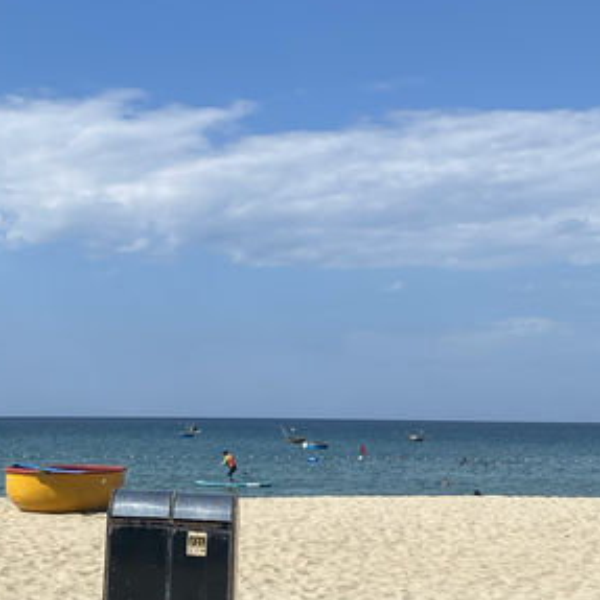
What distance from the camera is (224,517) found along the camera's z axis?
10110 millimetres

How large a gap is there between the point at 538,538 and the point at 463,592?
20.2 ft

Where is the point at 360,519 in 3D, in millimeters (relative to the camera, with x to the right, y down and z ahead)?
(1070, 4050, 21401)

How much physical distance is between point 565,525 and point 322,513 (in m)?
4.60

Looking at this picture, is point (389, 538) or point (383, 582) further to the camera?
point (389, 538)

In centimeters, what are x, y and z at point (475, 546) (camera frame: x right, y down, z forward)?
(260, 369, 1764)

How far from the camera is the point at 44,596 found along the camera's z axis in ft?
39.0

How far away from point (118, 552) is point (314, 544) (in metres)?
7.24

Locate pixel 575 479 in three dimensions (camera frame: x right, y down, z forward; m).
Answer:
(13.95, 9.03, 59.85)

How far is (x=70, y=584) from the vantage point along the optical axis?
41.9 feet

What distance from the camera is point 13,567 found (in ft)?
45.2

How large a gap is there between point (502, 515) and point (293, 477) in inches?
1198

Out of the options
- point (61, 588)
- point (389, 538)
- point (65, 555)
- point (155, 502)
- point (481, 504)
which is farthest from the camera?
point (481, 504)

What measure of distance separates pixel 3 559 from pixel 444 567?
5.80 metres

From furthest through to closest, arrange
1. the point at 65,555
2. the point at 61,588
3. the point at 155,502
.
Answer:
the point at 65,555, the point at 61,588, the point at 155,502

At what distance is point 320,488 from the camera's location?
45.8 m

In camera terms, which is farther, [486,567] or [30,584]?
[486,567]

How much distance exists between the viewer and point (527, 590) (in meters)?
13.7

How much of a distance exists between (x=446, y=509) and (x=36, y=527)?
32.5ft

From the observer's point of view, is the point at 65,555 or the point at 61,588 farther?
the point at 65,555

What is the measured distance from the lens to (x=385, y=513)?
23.2m

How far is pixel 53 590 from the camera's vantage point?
1229 cm

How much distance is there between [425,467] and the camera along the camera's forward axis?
68867 millimetres
